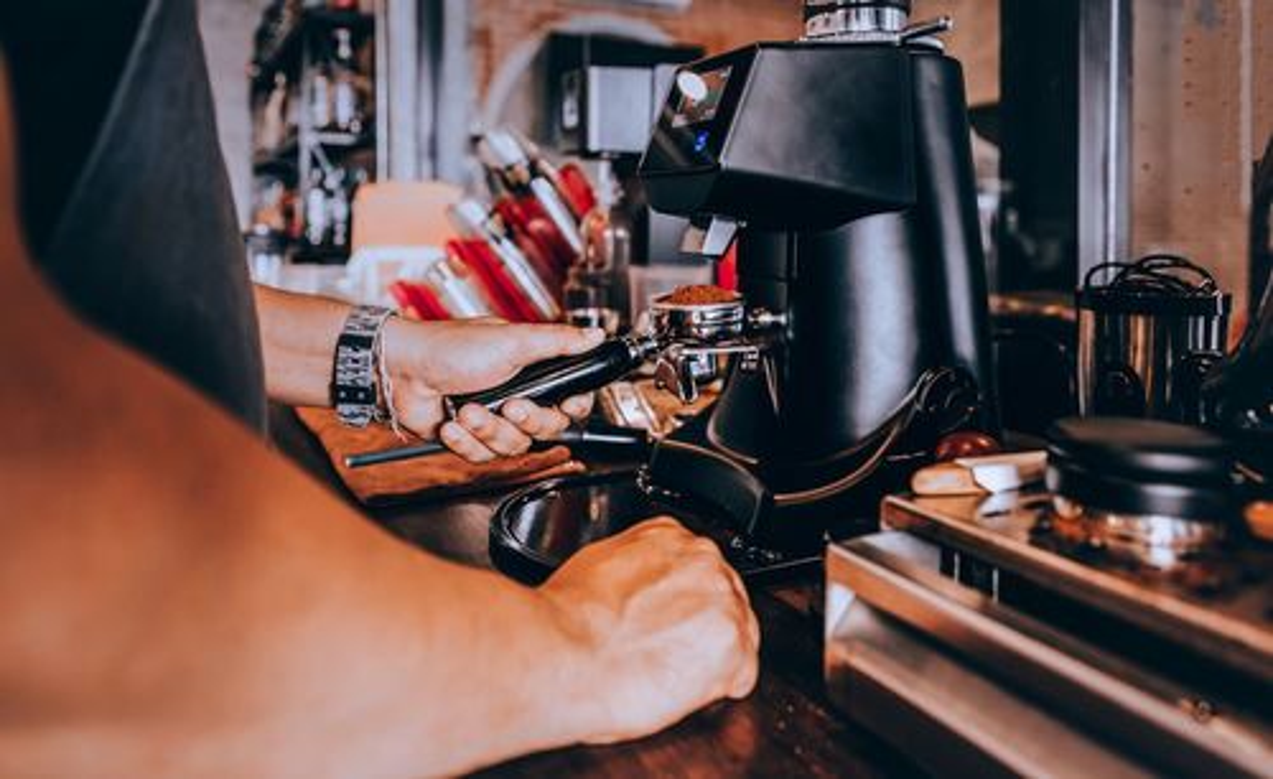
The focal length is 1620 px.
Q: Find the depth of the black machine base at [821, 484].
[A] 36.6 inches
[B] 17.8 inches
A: [A]
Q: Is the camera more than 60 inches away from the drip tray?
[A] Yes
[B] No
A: [B]
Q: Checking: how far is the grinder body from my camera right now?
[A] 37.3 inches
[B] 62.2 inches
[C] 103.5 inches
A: [A]
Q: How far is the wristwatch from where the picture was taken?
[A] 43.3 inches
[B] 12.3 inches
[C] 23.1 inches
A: [A]
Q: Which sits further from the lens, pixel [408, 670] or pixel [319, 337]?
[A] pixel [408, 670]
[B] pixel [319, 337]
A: [B]
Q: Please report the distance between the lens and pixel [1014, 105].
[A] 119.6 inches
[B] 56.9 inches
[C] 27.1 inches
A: [B]
